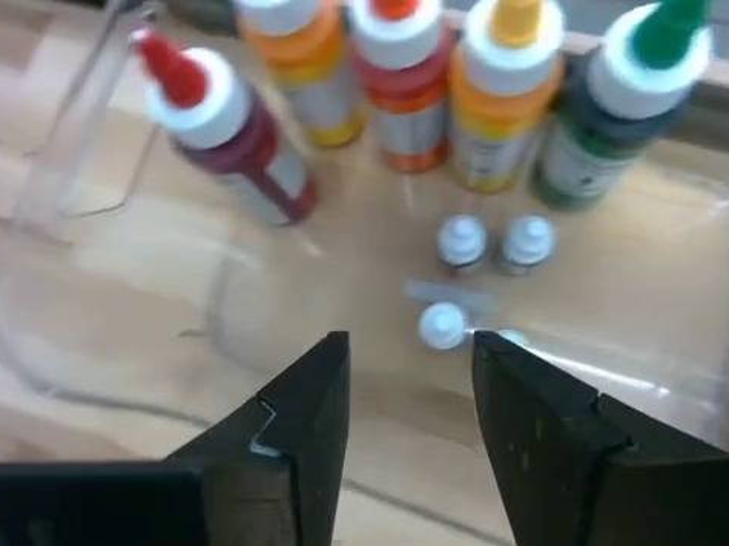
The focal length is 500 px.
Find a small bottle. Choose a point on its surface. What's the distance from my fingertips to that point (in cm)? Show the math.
Where the fingertips would meet: pixel (420, 359), depth ≈ 10.9 cm
Small bottle: pixel (527, 243), depth ≈ 18.4 cm
Ahead = object depth - fingertip depth = 18.4 - 10.9 = 7.5 cm
Right of the fingertips ≈ 4.7 cm
Down from the fingertips ≈ -3.0 cm
Distance = sqrt(ahead^2 + right^2 + down^2) = sqrt(7.5^2 + 4.7^2 + (-3.0)^2) = 9.3 cm
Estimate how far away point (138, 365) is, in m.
0.24
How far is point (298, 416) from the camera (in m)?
0.07
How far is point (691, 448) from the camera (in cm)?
6.1
